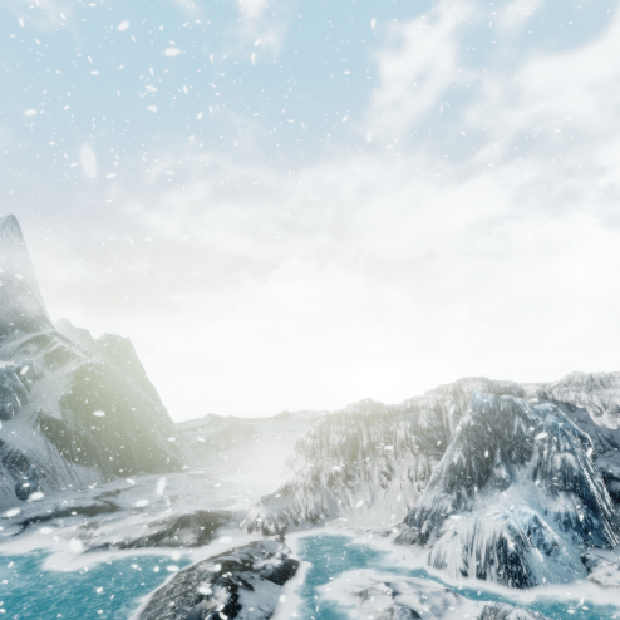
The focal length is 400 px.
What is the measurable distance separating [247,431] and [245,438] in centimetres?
132

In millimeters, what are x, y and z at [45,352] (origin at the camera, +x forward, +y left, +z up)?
(39241, 26796, -4489)

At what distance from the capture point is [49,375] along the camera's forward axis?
36455 millimetres

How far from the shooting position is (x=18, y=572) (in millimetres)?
13974

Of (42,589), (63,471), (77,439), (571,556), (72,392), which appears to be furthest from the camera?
(72,392)

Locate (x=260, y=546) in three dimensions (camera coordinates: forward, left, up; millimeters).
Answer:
(14286, 1868, -8923)

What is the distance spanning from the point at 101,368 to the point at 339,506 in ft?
94.1

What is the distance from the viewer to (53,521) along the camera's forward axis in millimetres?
19312

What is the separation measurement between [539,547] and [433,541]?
3.31 metres

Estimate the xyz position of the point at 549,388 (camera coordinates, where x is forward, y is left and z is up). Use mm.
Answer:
(21258, -12414, -4251)

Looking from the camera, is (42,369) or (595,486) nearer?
(595,486)

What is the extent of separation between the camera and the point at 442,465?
17401mm

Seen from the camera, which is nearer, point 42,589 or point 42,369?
point 42,589

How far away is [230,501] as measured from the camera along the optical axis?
21.4m

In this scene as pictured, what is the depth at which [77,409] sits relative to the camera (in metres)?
32.7

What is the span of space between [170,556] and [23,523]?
10218 millimetres

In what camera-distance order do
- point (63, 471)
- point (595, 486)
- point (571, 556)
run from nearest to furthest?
1. point (571, 556)
2. point (595, 486)
3. point (63, 471)

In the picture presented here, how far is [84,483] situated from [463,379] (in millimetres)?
26663

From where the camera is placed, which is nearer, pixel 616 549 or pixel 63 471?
pixel 616 549

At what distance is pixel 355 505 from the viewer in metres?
17.8

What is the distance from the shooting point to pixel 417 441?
19908mm

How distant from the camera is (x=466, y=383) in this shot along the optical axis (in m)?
23.3

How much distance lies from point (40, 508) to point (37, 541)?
4.67 m
